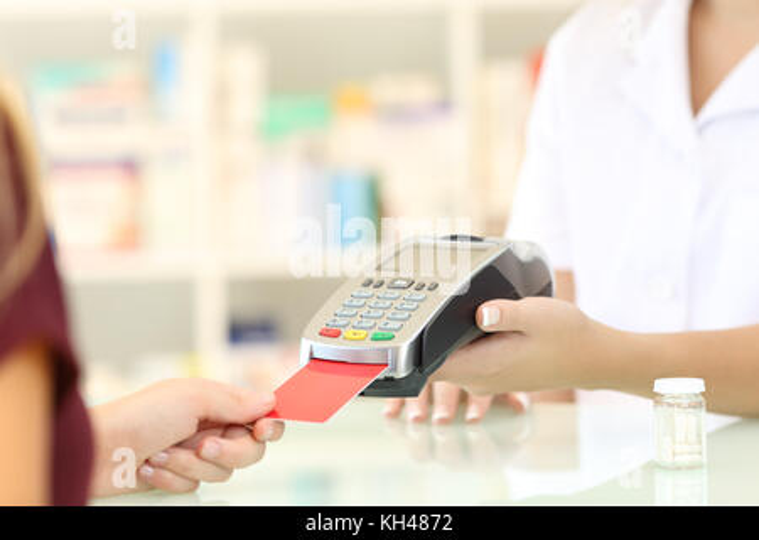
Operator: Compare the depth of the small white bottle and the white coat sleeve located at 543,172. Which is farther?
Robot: the white coat sleeve
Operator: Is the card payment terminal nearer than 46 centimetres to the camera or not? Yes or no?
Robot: no
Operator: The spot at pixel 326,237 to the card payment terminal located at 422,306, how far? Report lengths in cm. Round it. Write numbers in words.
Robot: one hundred forty-three centimetres
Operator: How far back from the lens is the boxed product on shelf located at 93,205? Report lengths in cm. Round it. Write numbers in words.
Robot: two hundred thirty-three centimetres
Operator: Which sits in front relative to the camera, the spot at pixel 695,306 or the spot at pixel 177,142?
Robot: the spot at pixel 695,306
